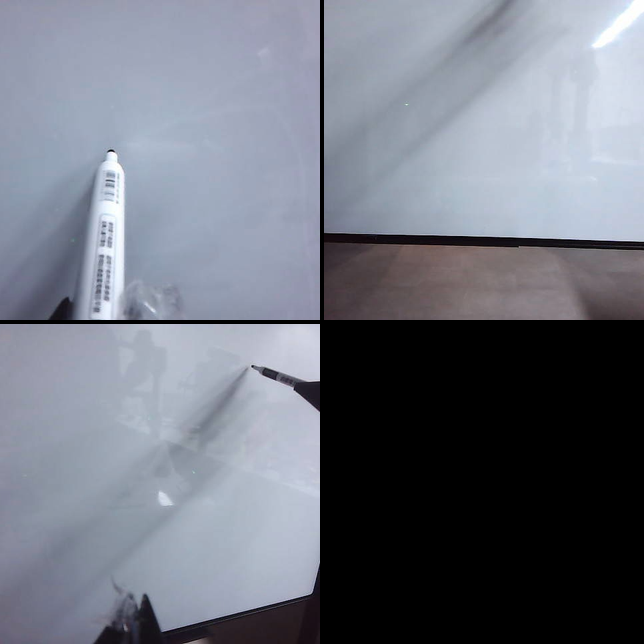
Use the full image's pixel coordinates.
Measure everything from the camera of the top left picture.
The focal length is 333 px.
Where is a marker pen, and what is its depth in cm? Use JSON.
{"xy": [101, 248], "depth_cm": 10.4}
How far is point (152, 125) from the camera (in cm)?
17.0
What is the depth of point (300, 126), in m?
0.155
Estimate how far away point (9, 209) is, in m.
0.200
